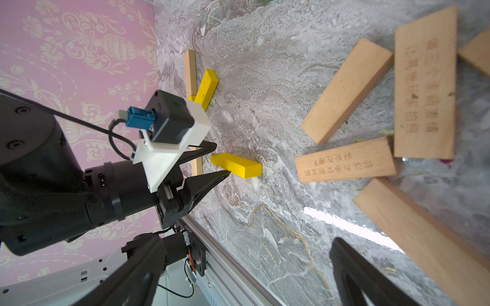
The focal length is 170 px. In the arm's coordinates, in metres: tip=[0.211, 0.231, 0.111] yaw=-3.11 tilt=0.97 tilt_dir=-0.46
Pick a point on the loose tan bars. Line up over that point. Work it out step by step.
Loose tan bars: pixel (344, 90)
Where the gripper would land: (333, 205)
Error right in the image ≈ 0.013 m
Error up in the image ≈ 0.091 m
Image right, in the arm's axes = (cos(yaw), sin(yaw)) = (cos(-3.11), sin(-3.11)) = (-1.000, -0.032)
Image up, in the arm's axes = (-sin(yaw), cos(yaw)) = (0.032, -1.000)
Move = error right × image right + error up × image up = 0.013 × (-1.000, -0.032) + 0.091 × (0.032, -1.000) = (-0.010, -0.091) m
Target = tip + move = (0.211, 0.231) + (-0.010, -0.091) = (0.201, 0.140) m
Length of the move = √((-0.010)² + (-0.091)²) = 0.092 m
Lined up to begin with (within 0.02 m)? 0.092 ≥ 0.02, so no
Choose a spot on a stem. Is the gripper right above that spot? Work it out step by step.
Stem: pixel (190, 70)
Where the gripper would land: (333, 205)
Error right in the image ≈ -0.292 m
Error up in the image ≈ 0.189 m
Image right, in the arm's axes = (cos(yaw), sin(yaw)) = (cos(-3.11), sin(-3.11)) = (-1.000, -0.032)
Image up, in the arm's axes = (-sin(yaw), cos(yaw)) = (0.032, -1.000)
Move = error right × image right + error up × image up = -0.292 × (-1.000, -0.032) + 0.189 × (0.032, -1.000) = (0.298, -0.180) m
Target = tip + move = (0.211, 0.231) + (0.298, -0.180) = (0.509, 0.051) m
Length of the move = √(0.298² + (-0.180)²) = 0.348 m
Lined up (within 0.02 m)? 0.348 ≥ 0.02, so no
